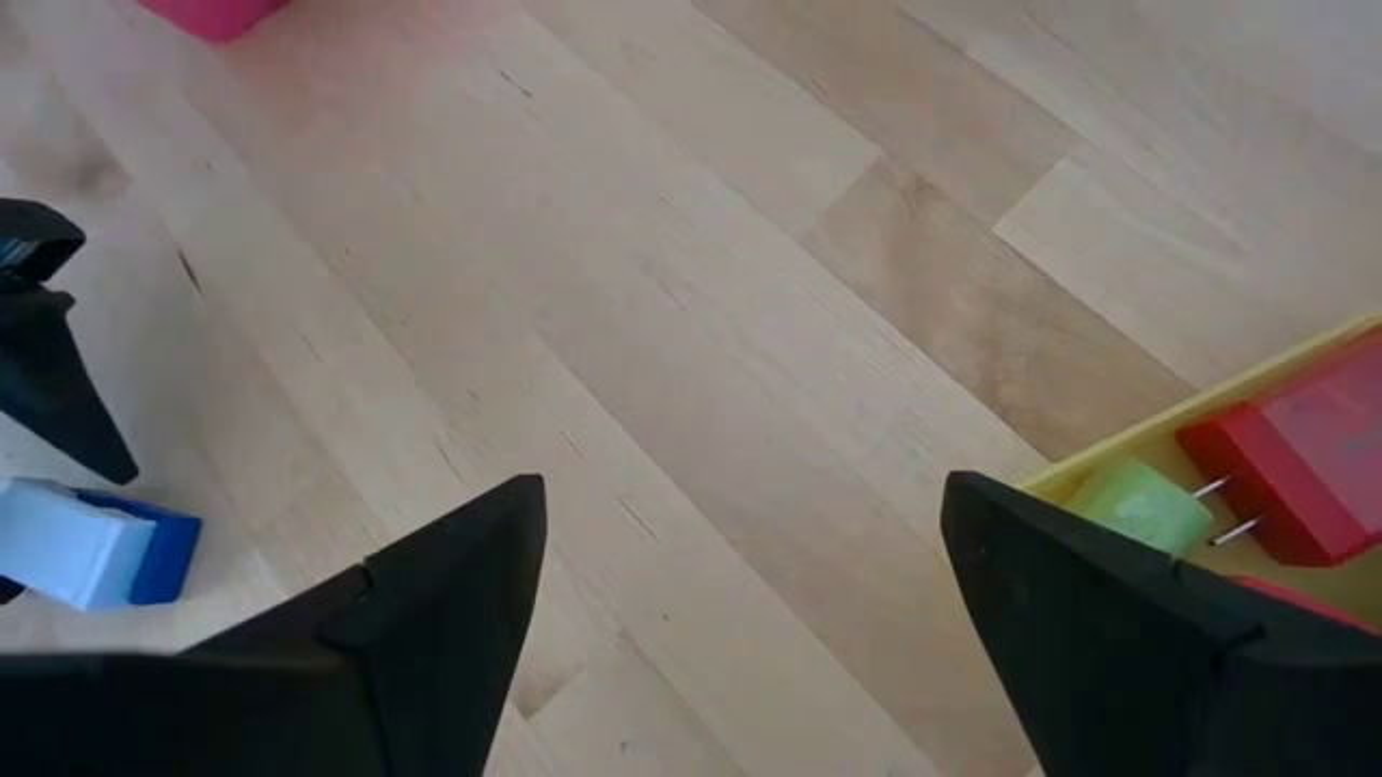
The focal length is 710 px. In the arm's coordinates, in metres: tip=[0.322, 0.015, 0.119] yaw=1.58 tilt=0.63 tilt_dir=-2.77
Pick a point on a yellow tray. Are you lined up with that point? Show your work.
Yellow tray: pixel (1346, 585)
Spot straight below the gripper: (821, 532)
Offset right in the picture ~ 0.146 m
Offset up in the picture ~ -0.015 m
Picture right, in the arm's axes = (cos(yaw), sin(yaw)) = (cos(1.58), sin(1.58)) = (-0.009, 1.000)
Picture up, in the arm's axes = (-sin(yaw), cos(yaw)) = (-1.000, -0.009)
Move = offset right * picture right + offset up * picture up = 0.146 * (-0.009, 1.000) + (-0.015) * (-1.000, -0.009) = (0.014, 0.146) m
New position = tip + move = (0.322, 0.015) + (0.014, 0.146) = (0.336, 0.161) m
Distance to move = sqrt(0.014**2 + 0.146**2) = 0.147 m
Lined up (within 0.02 m)? 0.147 >= 0.02, so no
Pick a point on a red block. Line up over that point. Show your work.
Red block: pixel (1292, 441)
Spot straight below the gripper: (821, 532)
Offset right in the picture ~ 0.126 m
Offset up in the picture ~ 0.023 m
Picture right, in the arm's axes = (cos(yaw), sin(yaw)) = (cos(1.58), sin(1.58)) = (-0.009, 1.000)
Picture up, in the arm's axes = (-sin(yaw), cos(yaw)) = (-1.000, -0.009)
Move = offset right * picture right + offset up * picture up = 0.126 * (-0.009, 1.000) + 0.023 * (-1.000, -0.009) = (-0.024, 0.126) m
New position = tip + move = (0.322, 0.015) + (-0.024, 0.126) = (0.298, 0.141) m
Distance to move = sqrt((-0.024)**2 + 0.126**2) = 0.128 m
Lined up to begin with (within 0.02 m)? 0.128 >= 0.02, so no
